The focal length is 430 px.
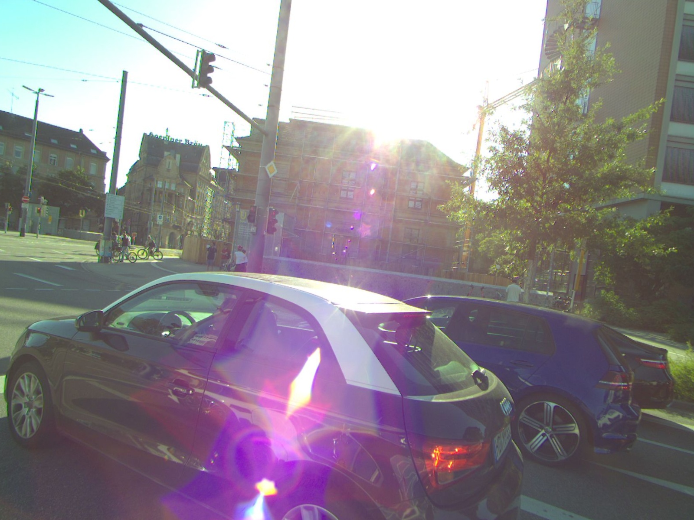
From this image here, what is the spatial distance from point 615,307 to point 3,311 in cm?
2654

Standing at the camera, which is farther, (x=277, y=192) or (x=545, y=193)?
(x=277, y=192)

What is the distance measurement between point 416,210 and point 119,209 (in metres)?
23.9

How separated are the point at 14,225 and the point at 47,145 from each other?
59.9 feet

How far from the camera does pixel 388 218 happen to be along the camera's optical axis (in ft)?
125

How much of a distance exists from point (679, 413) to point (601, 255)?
2651 cm

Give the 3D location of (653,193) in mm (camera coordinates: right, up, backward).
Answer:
(5684, 1195, -8128)

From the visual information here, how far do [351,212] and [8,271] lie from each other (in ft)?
84.3

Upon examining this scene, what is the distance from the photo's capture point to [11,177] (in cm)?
6647

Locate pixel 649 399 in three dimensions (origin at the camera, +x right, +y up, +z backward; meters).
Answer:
(4.16, -1.85, -5.94)

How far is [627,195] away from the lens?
980cm

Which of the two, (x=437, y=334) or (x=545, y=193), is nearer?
(x=437, y=334)

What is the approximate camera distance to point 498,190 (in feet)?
30.9

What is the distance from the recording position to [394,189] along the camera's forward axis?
38.4m

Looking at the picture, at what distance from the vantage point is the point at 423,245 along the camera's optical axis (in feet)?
122

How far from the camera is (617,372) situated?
3.97 meters

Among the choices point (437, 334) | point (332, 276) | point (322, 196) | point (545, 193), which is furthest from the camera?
point (322, 196)

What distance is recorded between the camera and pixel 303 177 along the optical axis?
126ft

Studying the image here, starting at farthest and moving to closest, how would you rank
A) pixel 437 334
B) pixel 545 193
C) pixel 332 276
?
1. pixel 332 276
2. pixel 545 193
3. pixel 437 334

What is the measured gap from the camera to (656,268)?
22677mm

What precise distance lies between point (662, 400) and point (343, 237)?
106ft

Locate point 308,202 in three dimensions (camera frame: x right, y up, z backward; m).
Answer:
(-3.47, 4.91, -38.22)

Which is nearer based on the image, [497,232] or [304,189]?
[497,232]
